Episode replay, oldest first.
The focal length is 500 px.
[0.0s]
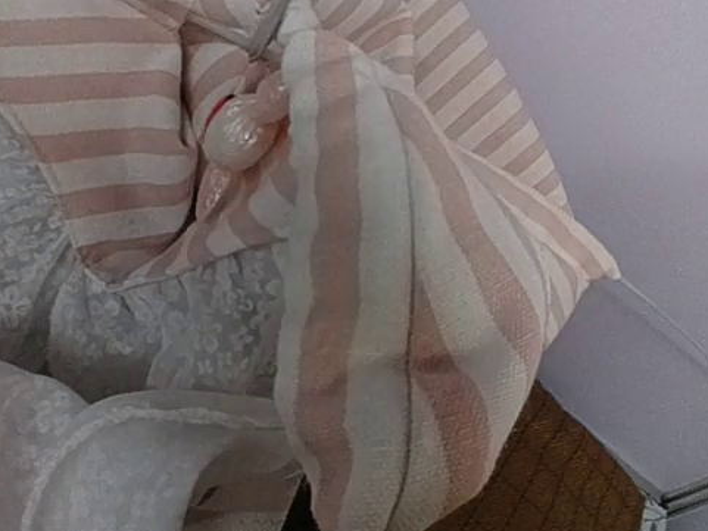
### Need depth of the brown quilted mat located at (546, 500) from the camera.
419 millimeters

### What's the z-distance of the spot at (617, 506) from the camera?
470 millimeters

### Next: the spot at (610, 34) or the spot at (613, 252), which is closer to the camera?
the spot at (610, 34)

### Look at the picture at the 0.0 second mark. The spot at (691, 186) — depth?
377 millimeters

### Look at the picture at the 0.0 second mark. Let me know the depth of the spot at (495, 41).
382 millimeters

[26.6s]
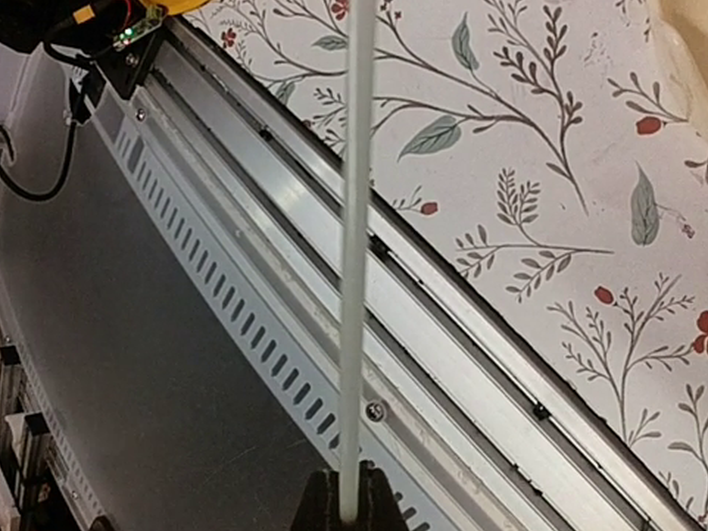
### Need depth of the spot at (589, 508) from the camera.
190 millimeters

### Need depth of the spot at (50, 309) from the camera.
480 millimeters

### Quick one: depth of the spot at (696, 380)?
164 millimeters

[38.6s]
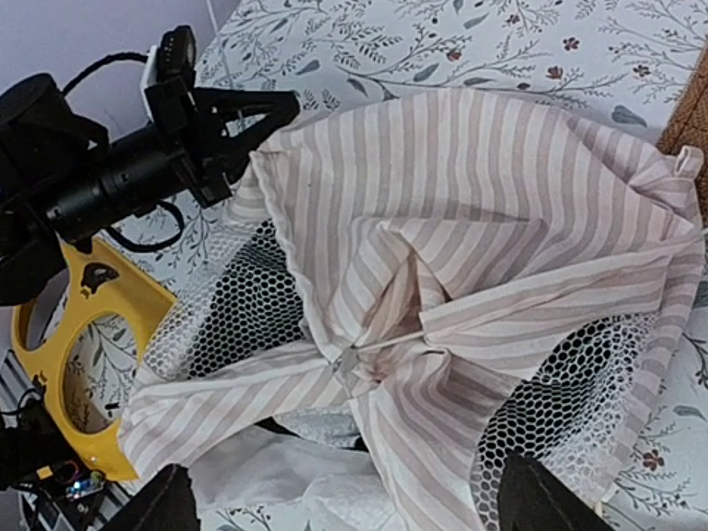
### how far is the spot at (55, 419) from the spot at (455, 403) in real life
420 millimeters

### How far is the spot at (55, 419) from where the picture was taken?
452 millimeters

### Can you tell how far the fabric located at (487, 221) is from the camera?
340 millimeters

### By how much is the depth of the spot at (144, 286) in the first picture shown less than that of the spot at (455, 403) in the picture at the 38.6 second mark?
109 millimeters

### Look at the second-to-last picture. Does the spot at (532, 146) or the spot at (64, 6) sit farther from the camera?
the spot at (64, 6)

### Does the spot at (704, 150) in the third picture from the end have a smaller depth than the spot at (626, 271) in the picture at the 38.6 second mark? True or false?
false

